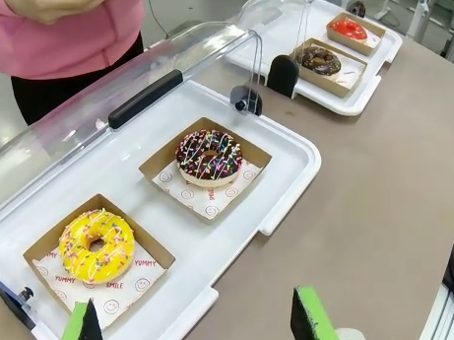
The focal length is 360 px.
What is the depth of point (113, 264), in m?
0.402
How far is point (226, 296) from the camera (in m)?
0.415
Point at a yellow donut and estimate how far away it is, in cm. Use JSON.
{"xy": [94, 267], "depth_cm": 39.9}
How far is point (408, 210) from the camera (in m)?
0.483
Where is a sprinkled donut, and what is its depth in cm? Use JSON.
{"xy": [208, 154], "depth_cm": 48.7}
